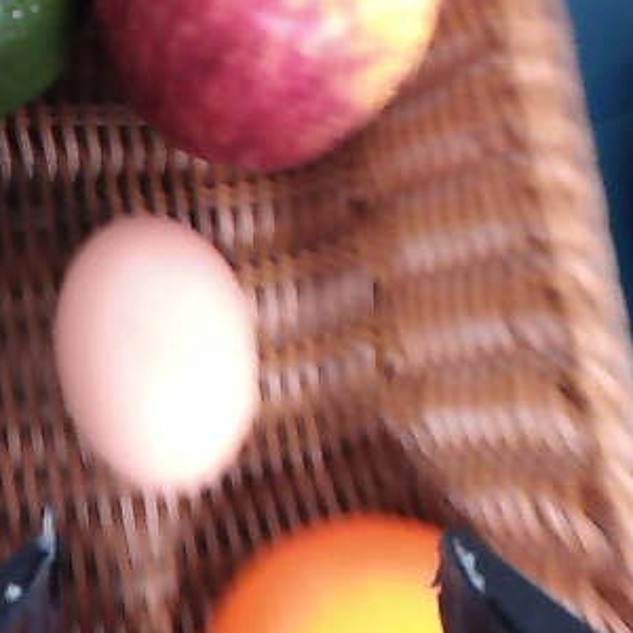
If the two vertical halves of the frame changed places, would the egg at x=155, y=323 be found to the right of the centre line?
Yes.
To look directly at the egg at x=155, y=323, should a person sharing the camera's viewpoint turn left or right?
Left.
